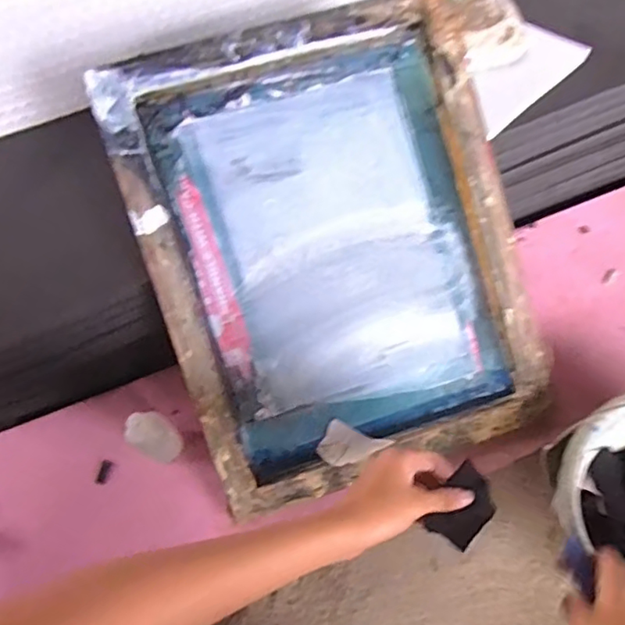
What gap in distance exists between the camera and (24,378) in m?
0.635

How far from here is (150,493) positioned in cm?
64.0

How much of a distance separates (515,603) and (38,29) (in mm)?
811

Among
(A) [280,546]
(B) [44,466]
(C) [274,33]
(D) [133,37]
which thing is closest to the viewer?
(A) [280,546]

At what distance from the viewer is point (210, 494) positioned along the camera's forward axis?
25.47 inches

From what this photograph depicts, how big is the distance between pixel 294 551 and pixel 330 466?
0.240 metres

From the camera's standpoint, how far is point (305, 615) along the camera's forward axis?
594 mm

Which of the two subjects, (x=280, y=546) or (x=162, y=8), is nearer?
(x=280, y=546)

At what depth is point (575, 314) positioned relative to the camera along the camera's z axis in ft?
2.250

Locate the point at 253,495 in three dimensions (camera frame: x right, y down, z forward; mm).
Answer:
(-59, 189, 582)

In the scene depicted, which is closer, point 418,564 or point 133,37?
point 418,564

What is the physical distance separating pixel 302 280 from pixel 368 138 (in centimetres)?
16.4

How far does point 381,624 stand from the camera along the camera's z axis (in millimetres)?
581

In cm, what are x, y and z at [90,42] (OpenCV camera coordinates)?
(-25.6, -31.1, 71.3)

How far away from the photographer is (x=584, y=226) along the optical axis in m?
0.748

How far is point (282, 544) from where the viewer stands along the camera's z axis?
339 mm

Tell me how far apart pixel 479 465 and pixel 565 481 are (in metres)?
0.121

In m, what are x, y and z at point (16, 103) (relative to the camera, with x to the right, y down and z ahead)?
(-0.350, -0.246, 0.732)

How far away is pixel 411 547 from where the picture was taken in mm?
610

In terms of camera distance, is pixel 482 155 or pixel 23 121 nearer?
pixel 482 155

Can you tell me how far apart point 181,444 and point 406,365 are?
269 millimetres

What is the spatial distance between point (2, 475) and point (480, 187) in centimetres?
60.3

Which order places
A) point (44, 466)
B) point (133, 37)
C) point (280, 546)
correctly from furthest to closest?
point (133, 37)
point (44, 466)
point (280, 546)
